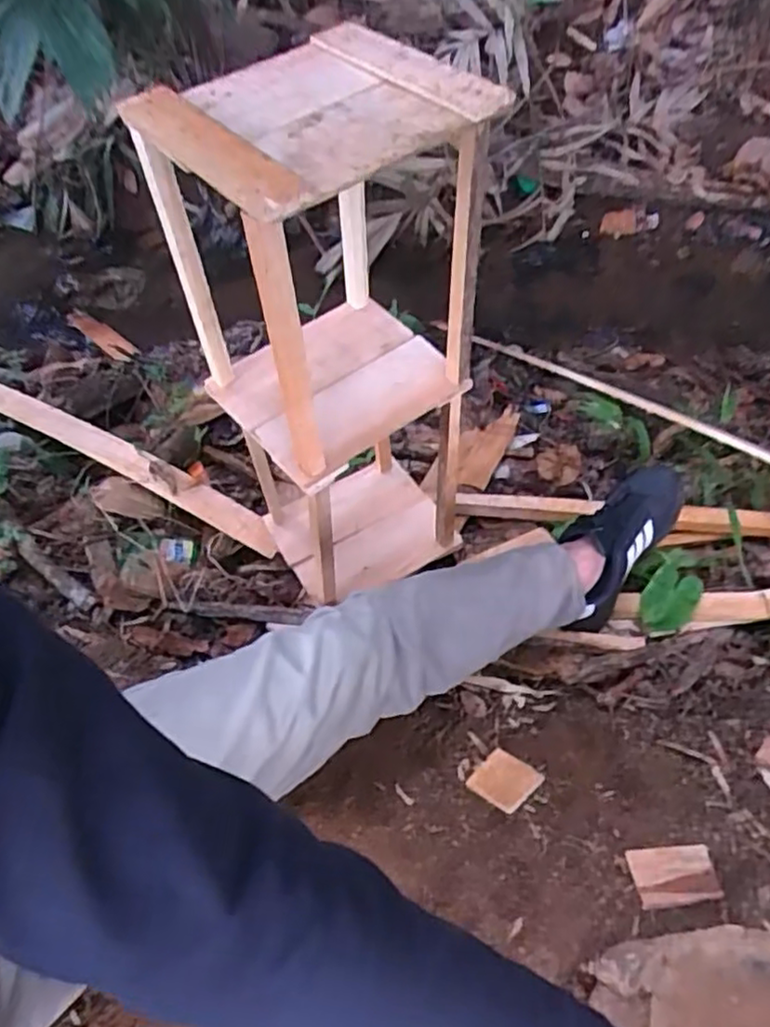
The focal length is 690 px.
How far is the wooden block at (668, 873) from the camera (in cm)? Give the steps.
Edges: (632, 880), (716, 873)
Physical span: about 7.4 cm
Span in the image = sqrt((716 - 632)^2 + (880 - 873)^2) = 84 px
Distance from the camera = focal length * physical span / span in the image = 690 * 7.4 / 84 = 60.8 cm
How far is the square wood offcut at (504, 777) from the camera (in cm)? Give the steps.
Edges: (476, 766), (527, 800)
Physical span: about 6.4 cm
Span in the image = sqrt((527 - 476)^2 + (800 - 766)^2) = 61 px
Distance from the camera = focal length * physical span / span in the image = 690 * 6.4 / 61 = 72.4 cm
